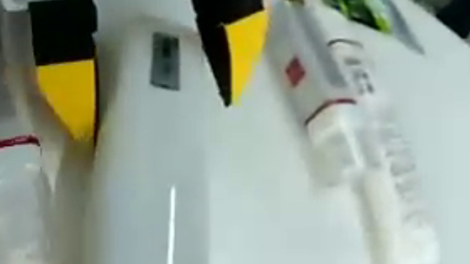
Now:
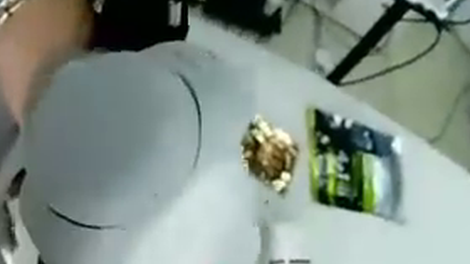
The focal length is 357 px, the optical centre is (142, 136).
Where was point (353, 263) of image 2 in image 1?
[396, 77]
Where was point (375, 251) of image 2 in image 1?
[409, 71]
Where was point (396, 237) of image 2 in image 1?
[421, 64]
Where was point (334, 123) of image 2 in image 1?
out of view
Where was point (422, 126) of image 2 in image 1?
hidden
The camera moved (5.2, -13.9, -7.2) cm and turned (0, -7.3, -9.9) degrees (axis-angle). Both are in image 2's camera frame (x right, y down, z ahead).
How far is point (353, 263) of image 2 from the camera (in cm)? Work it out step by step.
Match in image 1: (396, 77)
Lens distortion: too large to triangulate
Depth: about 29.9 cm
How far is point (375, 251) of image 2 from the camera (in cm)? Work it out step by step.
Match in image 1: (409, 71)
Lens distortion: too large to triangulate
Depth: about 31.0 cm
